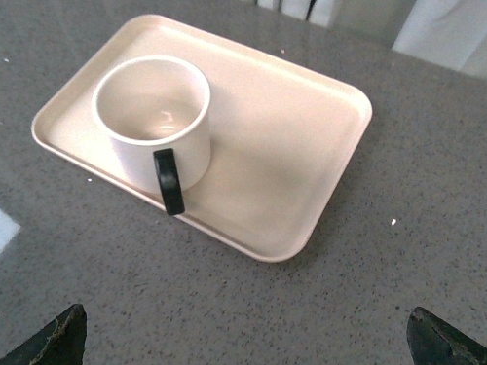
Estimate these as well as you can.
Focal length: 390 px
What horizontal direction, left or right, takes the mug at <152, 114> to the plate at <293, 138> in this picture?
Right.
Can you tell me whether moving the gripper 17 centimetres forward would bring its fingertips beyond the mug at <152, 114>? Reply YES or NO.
NO.
